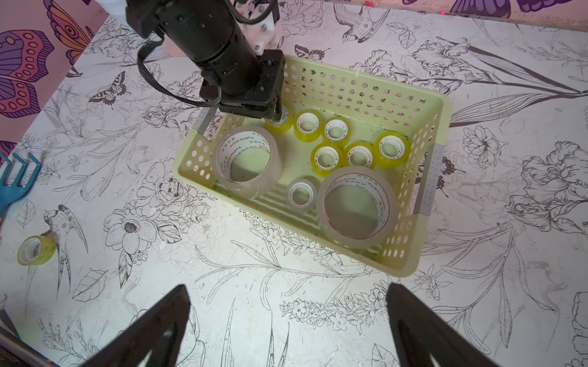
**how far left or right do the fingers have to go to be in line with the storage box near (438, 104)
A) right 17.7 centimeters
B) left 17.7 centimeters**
A

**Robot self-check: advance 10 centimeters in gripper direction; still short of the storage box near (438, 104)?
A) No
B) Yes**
B

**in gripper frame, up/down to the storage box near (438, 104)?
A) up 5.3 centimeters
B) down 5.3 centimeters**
A

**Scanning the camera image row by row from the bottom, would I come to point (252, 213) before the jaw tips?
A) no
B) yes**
A

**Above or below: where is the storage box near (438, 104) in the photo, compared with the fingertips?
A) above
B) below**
A

